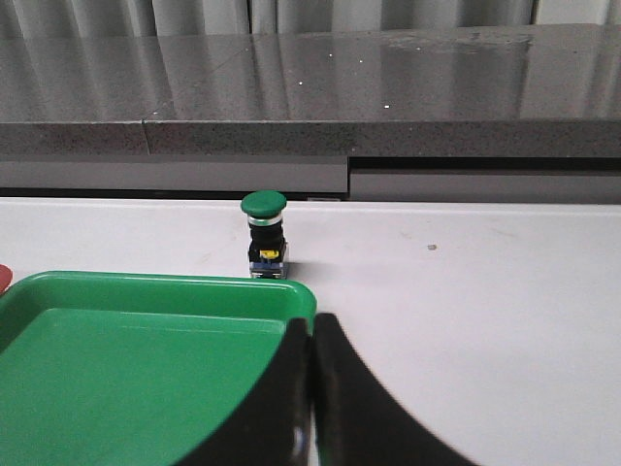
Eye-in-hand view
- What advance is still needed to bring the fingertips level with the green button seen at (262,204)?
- The green button seen at (262,204) is 10.7 inches ahead.
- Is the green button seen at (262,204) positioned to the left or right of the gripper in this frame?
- For the green button seen at (262,204), it's left.
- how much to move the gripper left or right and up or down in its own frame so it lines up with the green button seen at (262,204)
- In the end effector's frame, pointing the fingers straight at the green button seen at (262,204) calls for a shift of 1.6 inches left and 2.1 inches down.
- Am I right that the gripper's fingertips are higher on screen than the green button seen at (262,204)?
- No.
